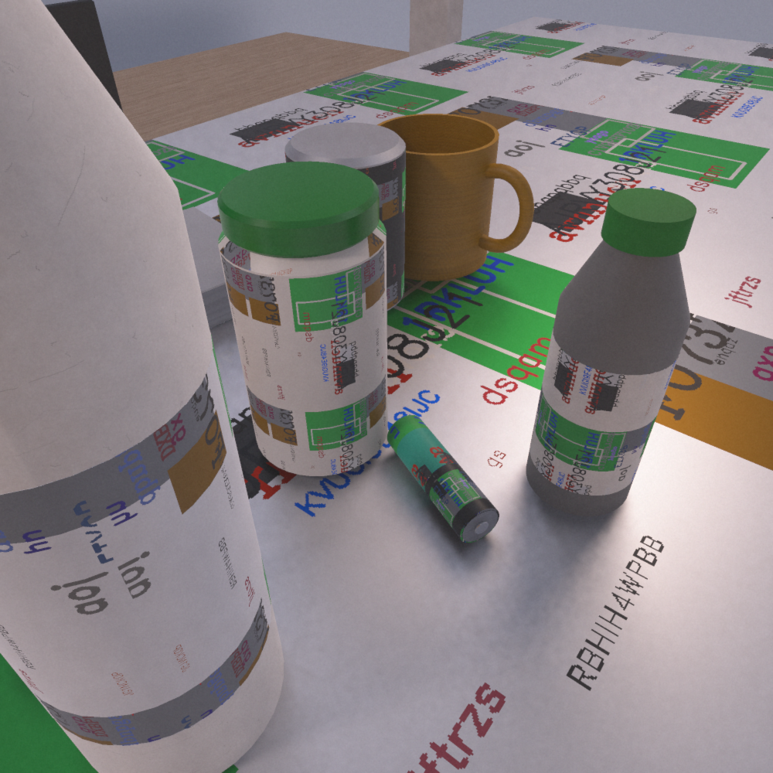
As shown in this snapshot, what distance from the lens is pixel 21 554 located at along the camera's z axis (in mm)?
124

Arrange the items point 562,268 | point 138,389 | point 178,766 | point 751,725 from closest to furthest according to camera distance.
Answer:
point 138,389 < point 178,766 < point 751,725 < point 562,268

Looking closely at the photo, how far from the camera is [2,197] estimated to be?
9.2 cm

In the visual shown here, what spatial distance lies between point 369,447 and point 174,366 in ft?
0.631

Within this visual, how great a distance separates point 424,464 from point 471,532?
3.9cm

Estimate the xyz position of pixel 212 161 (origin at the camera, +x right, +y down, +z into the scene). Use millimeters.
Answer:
(-184, -238, 661)

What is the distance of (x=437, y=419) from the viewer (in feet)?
1.143

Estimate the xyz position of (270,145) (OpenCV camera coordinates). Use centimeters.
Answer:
(-13.0, -26.9, 69.7)

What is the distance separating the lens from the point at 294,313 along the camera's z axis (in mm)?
248

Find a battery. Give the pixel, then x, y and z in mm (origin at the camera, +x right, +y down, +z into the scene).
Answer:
(443, 479), at (26, 43, 288)

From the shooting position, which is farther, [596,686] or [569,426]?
[569,426]

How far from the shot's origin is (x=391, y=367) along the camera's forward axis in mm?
385

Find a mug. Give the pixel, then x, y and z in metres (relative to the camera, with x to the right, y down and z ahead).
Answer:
(454, 195), at (0.046, -0.130, 0.425)

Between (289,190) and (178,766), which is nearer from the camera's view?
(178,766)

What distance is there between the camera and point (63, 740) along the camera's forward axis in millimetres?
221

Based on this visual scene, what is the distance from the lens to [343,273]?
0.242 meters

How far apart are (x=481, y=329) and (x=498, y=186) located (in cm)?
24.6

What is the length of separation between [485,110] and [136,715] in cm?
78.3

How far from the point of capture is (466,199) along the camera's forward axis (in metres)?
0.431
